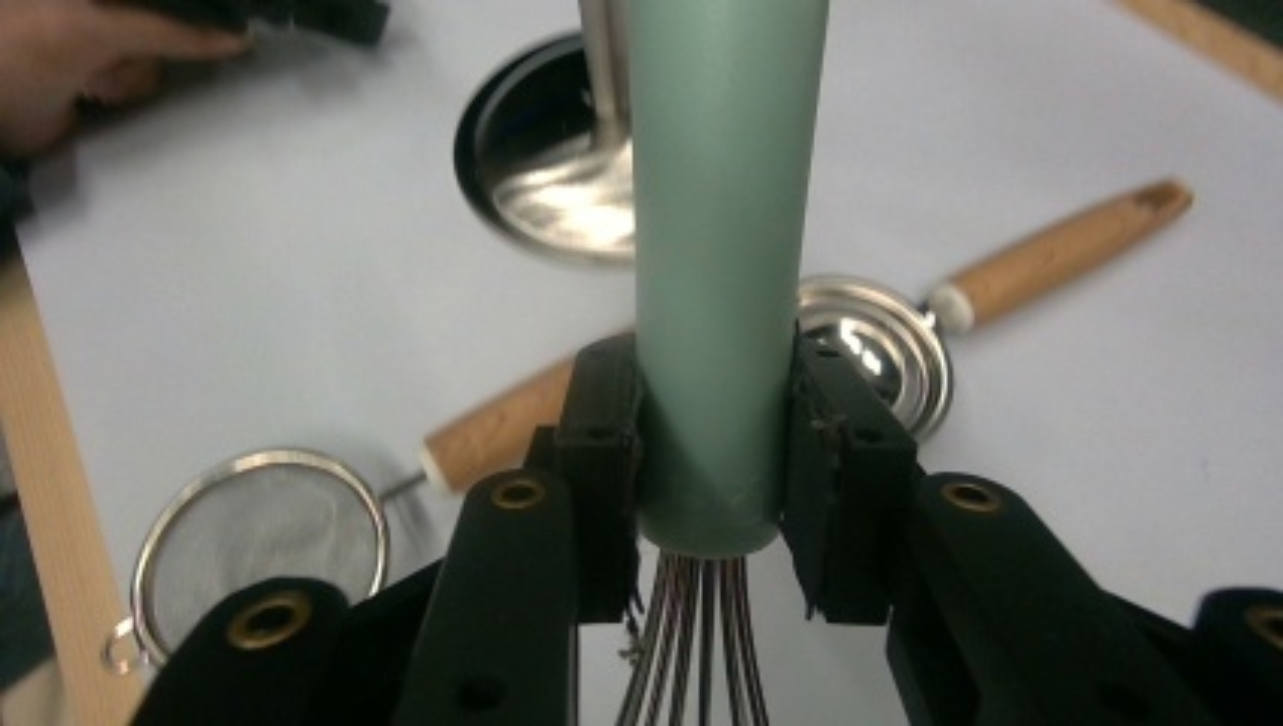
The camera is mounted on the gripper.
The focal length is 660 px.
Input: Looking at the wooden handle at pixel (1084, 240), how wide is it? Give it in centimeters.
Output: roughly 2.0 cm
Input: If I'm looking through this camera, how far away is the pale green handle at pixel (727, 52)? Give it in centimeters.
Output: Its depth is about 7.4 cm.
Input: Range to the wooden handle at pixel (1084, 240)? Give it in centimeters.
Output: Close to 24.4 cm.
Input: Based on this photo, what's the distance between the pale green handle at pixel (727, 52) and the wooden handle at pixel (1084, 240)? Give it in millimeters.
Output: Roughly 232 mm.
